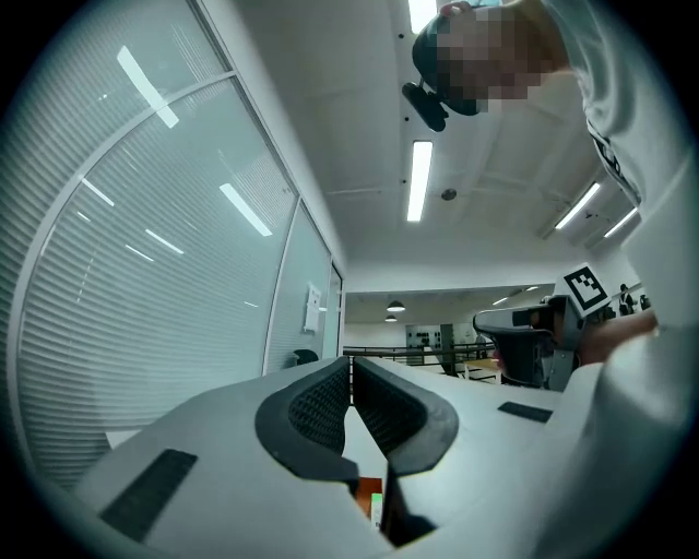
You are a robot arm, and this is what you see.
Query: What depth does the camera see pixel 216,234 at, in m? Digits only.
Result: 0.64
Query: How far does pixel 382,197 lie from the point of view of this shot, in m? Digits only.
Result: 3.05
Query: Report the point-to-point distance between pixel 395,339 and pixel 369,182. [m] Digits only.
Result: 5.67
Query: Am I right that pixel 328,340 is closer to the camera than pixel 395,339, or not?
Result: yes
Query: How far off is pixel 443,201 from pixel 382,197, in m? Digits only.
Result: 1.39
